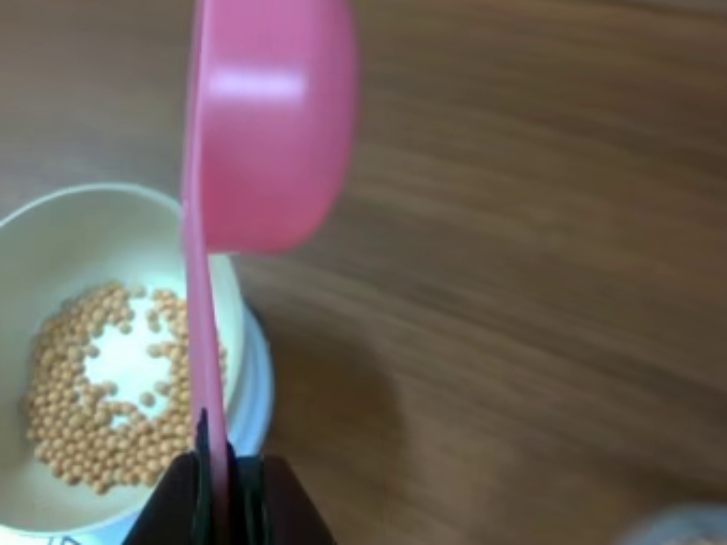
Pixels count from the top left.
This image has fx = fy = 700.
the point at 674,428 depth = 36 centimetres.
measured depth of the point at 425,455 = 37 centimetres.
nearer to lens (the point at 419,488 / the point at 567,123) = The point at 419,488.
the point at 565,112-the point at 689,425 closer to camera = The point at 689,425.
the point at 393,485 camera range = 36 centimetres.
